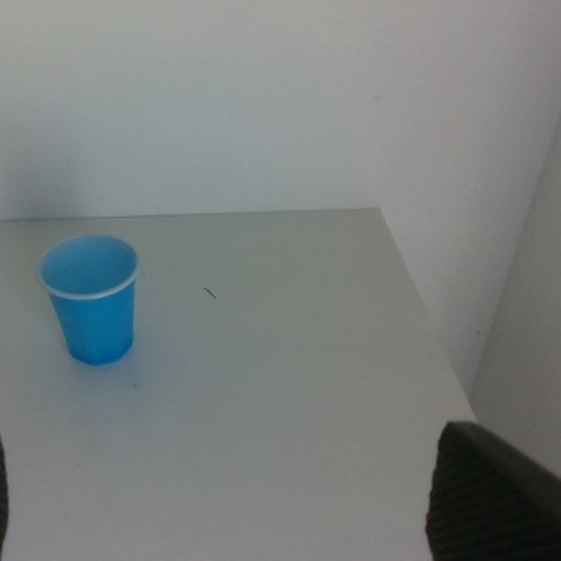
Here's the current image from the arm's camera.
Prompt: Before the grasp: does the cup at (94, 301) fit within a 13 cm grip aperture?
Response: yep

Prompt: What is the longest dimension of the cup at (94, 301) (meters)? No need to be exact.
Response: approx. 0.09 m

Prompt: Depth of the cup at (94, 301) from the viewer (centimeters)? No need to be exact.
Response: approx. 47 cm

